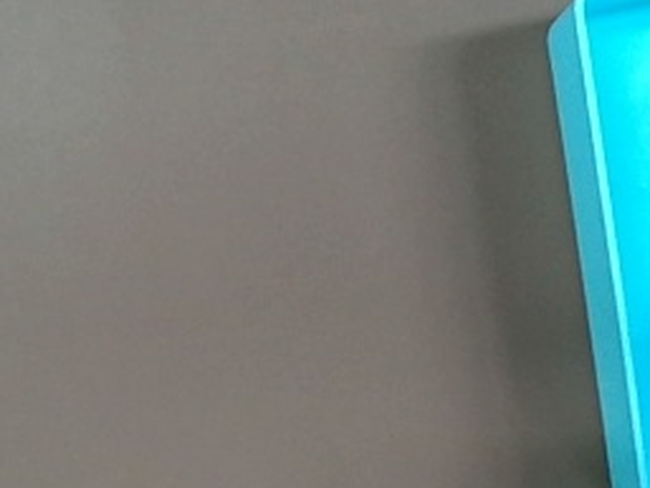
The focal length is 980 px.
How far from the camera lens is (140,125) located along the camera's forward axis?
549 millimetres

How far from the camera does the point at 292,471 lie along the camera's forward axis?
0.57 metres

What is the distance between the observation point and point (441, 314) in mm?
561

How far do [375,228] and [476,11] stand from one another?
12.8 cm

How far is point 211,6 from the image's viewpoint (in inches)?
21.37

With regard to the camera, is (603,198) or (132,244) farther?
(132,244)

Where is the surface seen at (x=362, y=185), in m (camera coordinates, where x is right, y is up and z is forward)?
(0.021, 0.031, 0.553)

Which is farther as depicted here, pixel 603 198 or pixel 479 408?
pixel 479 408

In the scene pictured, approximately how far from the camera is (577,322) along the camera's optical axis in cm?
56.2

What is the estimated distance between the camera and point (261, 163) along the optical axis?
1.810 ft

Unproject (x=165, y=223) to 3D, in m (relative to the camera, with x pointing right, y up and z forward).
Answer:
(-0.090, 0.010, 0.555)

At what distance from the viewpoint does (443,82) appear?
0.55 metres

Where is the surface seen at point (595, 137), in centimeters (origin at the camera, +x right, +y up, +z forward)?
(12.4, 4.8, 45.9)

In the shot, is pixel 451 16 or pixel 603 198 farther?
pixel 451 16

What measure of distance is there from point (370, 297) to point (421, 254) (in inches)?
1.47

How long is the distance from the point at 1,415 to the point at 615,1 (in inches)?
16.12

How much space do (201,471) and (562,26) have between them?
31.5 cm

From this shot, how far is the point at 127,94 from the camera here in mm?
547

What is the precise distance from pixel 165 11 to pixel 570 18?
21.4cm

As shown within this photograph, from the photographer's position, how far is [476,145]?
55.1cm

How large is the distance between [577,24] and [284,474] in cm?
29.5
